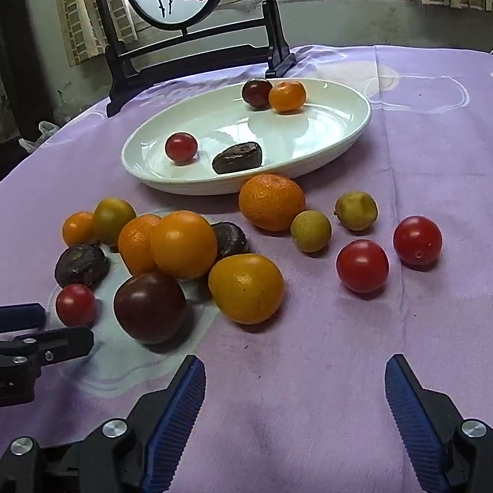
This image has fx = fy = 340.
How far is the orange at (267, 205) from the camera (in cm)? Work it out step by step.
Real span ≈ 3.8 cm
Endpoints: (253, 224), (288, 178)
Apparent span = √((288 − 253)² + (224 − 178)²) = 58 px
Distance = focal length × real span ÷ apparent span = 340 × 3.8 ÷ 58 = 22.3 cm
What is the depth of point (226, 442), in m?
0.140
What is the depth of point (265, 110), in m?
0.386
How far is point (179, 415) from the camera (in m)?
0.090
